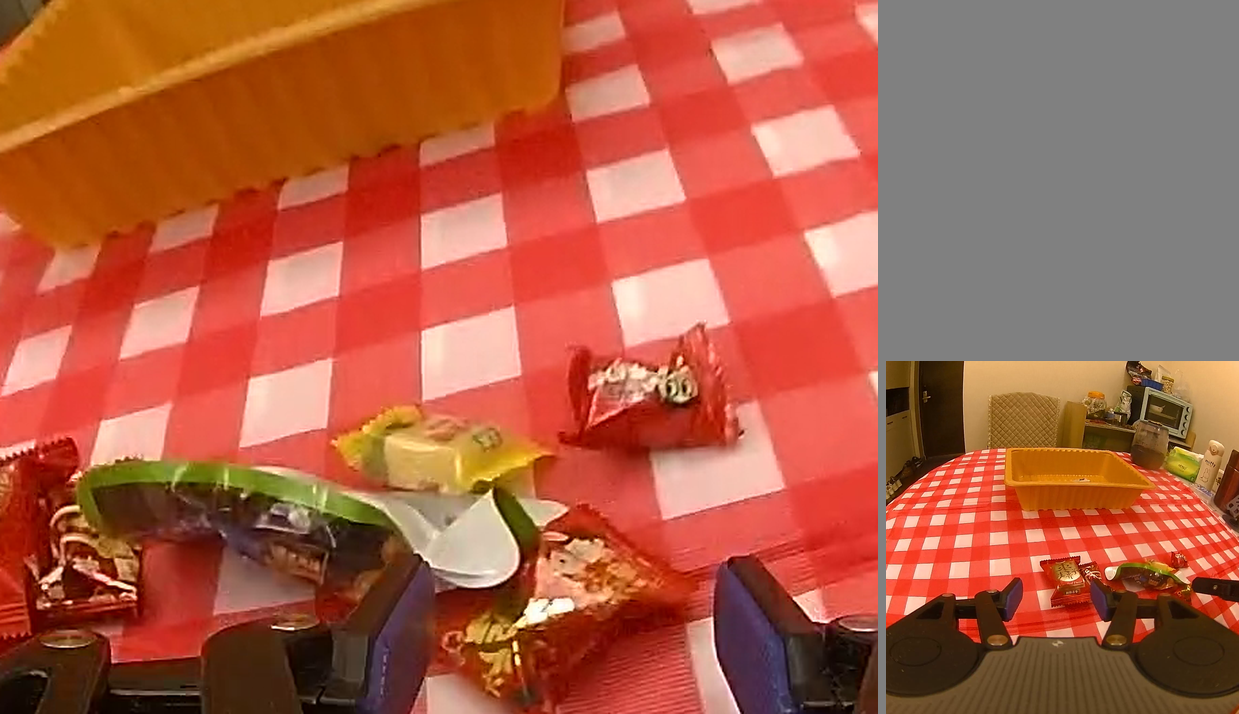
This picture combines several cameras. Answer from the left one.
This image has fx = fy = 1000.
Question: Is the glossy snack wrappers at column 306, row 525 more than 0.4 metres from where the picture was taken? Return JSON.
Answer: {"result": false}

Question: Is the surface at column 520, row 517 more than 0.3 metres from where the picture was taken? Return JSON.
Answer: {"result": false}

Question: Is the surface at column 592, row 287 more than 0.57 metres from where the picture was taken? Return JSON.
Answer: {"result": false}

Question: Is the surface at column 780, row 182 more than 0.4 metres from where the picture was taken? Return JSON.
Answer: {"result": false}

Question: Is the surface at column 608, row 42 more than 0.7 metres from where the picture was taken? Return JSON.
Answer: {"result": false}

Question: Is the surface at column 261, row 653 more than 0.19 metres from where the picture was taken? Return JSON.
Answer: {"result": false}

